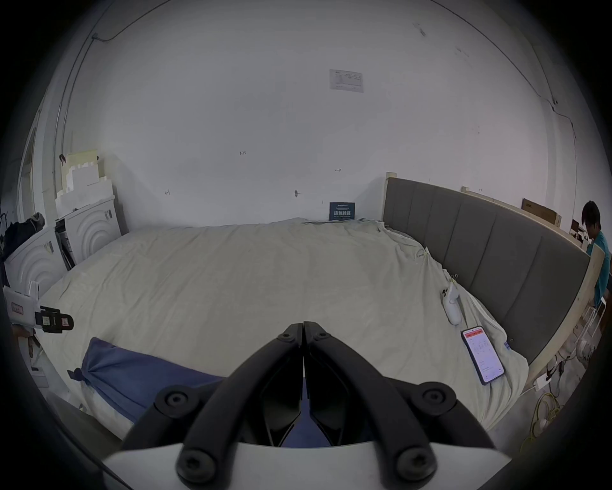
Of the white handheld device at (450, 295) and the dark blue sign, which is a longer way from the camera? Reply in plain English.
Of the white handheld device at (450, 295) and the dark blue sign, the one with the larger depth is the dark blue sign.
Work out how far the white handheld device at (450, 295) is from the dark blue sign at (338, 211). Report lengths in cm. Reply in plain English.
The white handheld device at (450, 295) and the dark blue sign at (338, 211) are 91.1 centimetres apart.
